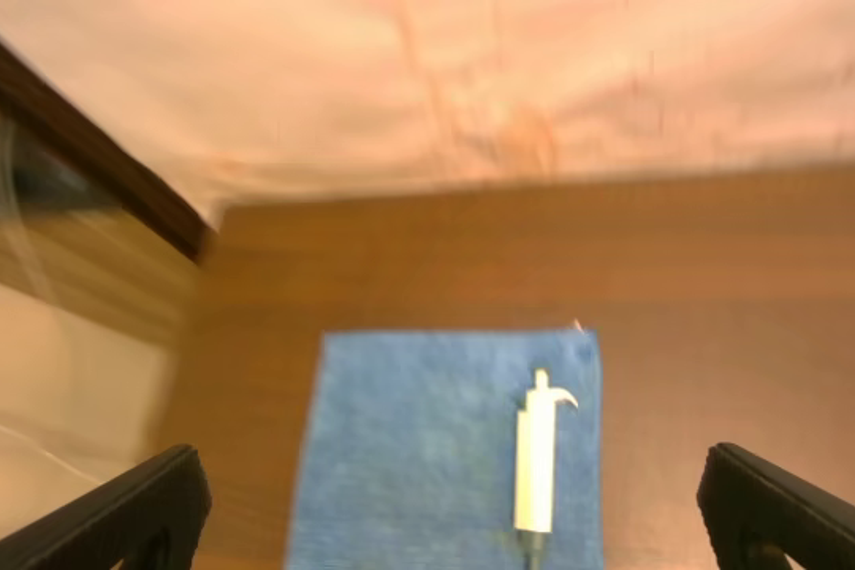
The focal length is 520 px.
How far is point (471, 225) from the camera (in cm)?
58.4
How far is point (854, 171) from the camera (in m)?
0.512
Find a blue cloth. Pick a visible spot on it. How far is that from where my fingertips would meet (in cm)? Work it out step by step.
Where the fingertips would meet: pixel (442, 477), depth ≈ 9.6 cm
Blue cloth: pixel (407, 464), depth ≈ 49.1 cm
Ahead = object depth − fingertip depth = 49.1 − 9.6 = 39.5 cm
Right of the fingertips ≈ -3.2 cm
Down from the fingertips ≈ 13.4 cm
Straight-line distance = √(ahead² + right² + down²) = √(39.5² + (-3.2)² + 13.4²) = 41.8 cm
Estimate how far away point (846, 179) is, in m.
0.511
